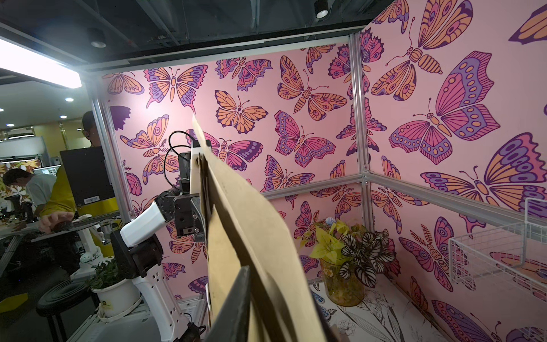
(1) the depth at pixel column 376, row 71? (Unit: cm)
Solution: 69.8 centimeters
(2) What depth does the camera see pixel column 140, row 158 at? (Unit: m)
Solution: 0.781 meters
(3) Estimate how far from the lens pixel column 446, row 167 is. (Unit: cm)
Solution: 50.7 centimeters
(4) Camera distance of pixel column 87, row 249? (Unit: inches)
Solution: 45.5 inches
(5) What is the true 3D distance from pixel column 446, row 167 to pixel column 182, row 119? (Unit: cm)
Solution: 88.0 centimeters
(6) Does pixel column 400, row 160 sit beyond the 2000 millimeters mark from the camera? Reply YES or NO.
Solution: NO
